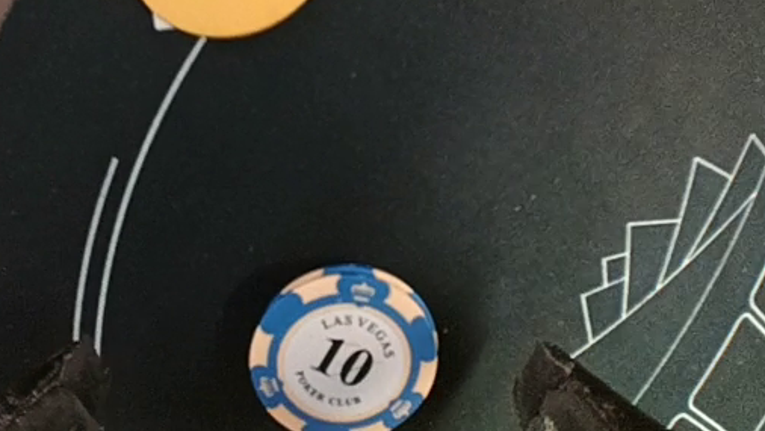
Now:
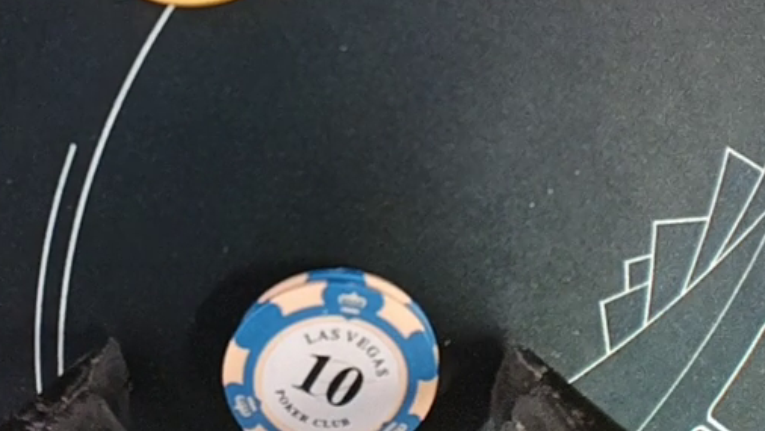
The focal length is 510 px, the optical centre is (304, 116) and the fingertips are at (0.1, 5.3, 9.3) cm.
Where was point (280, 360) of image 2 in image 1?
[300, 344]
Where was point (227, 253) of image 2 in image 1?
[252, 251]
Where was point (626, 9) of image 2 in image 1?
[599, 37]
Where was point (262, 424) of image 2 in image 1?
[283, 403]
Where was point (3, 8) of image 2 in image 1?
[50, 36]
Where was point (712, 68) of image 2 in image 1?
[680, 87]
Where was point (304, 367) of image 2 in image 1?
[321, 350]
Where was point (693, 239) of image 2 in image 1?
[665, 239]
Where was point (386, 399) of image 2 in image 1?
[392, 379]
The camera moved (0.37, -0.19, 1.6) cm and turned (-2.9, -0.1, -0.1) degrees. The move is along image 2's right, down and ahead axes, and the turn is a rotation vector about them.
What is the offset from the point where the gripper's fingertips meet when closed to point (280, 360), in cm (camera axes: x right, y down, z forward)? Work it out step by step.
Match in image 1: (300, 344)
Lens distortion: large, but it mostly cancels out here
With the camera's turn undone = (300, 344) rotated by (2.9, 0.1, 0.1) degrees = (301, 314)
Parallax in y = 314 - 360 = -46 px
Pixels from centre = 314 - 116 = 198 px
Depth = (focal length * move down - pixels from centre * move ahead) / parallax = (510 * (-0.19) - 198 * 1.6) / (-46) = (-96.9 - 316.8) / (-46) = -413.7 / (-46) = 9.0 cm
Right of the camera ~ -0.5 cm
Down from the camera ~ 4.7 cm
Offset = (right, down, depth) - fingertips = (-0.5, 4.7, 9.0) - (0.1, 5.3, 9.3) = (-0.6, -0.6, -0.3) cm
Would closing now pinch that exact spot? yes
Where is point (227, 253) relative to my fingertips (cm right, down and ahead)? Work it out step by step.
Match in image 1: (252, 251)
Lens distortion: small
With the camera's turn undone = (252, 251) rotated by (2.9, 0.1, 0.1) degrees = (253, 224)
Parallax in y = 224 - 253 = -29 px
Pixels from centre = 224 - 116 = 108 px
Depth = (focal length * move down - pixels from centre * move ahead) / parallax = (510 * (-0.19) - 108 * 1.6) / (-29) = (-96.9 - 172.8) / (-29) = -269.7 / (-29) = 9.3 cm
Right of the camera = (x - centre x) * depth / focal length = (227 - 304) * 9.3 / 510 = -1.4 cm
Down from the camera = (y - centre y) * depth / focal length = (253 - 116) * 9.3 / 510 = 2.5 cm
Offset = (right, down, depth) - fingertips = (-1.4, 2.5, 9.3) - (0.1, 5.3, 9.3) = (-1.5, -2.8, 0.0) cm
Would closing now pinch that exact spot? no
